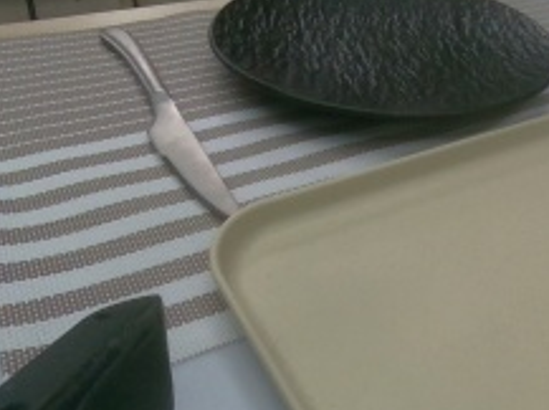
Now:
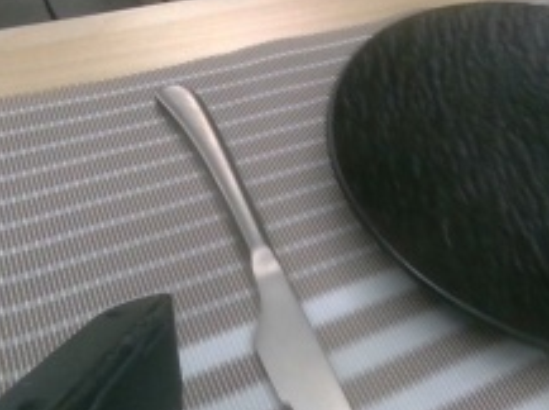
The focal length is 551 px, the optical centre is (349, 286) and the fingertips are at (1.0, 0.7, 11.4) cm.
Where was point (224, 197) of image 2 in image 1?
[139, 77]
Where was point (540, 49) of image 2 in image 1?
out of view
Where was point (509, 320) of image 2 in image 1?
[342, 101]
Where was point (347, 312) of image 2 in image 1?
[218, 125]
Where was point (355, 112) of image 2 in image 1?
[233, 24]
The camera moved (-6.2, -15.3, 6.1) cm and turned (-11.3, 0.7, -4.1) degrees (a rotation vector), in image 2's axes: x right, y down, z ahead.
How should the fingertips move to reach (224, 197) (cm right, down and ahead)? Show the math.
In image 1: (139, 77)
Lens distortion: small
With the camera's turn undone = (139, 77) rotated by (11.3, -0.7, 4.1) degrees = (130, -78)
Shift in y = -78 − 197 = -275 px
Pixels from centre = -78 − 286 = -364 px
Depth = (focal length × move down − pixels from centre × move ahead) ÷ shift = (551 × (-15.3) − (-364) × 6.1) ÷ (-275) = (-8430.3 − (-2220.4)) ÷ (-275) = -6209.9 ÷ (-275) = 22.6 cm
Right of the camera = (x − centre x) × depth ÷ focal length = (224 − 349) × 22.6 ÷ 551 = -5.1 cm
Down from the camera = (y − centre y) × depth ÷ focal length = (197 − 286) × 22.6 ÷ 551 = -3.7 cm
Offset = (right, down, depth) − fingertips = (-5.1, -3.7, 22.6) − (1.0, 0.7, 11.4) = (-6.1, -4.4, 11.2) cm
Between the fingers? no
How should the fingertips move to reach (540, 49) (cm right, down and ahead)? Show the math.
In image 1: out of view, so can't triangulate
Depth ≈ 27.8 cm
Right of the camera ≈ 9.7 cm
Down from the camera ≈ -12.1 cm
Offset = (right, down, depth) − fingertips = (9.7, -12.1, 27.8) − (1.0, 0.7, 11.4) = (8.7, -12.8, 16.4) cm
Between the fingers? no
